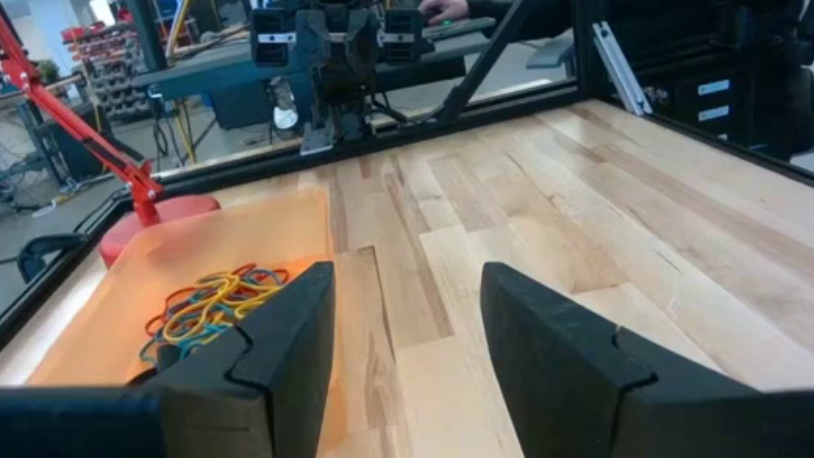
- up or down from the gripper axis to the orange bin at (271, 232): down
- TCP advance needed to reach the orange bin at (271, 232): 289 mm
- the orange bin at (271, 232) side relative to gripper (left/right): left
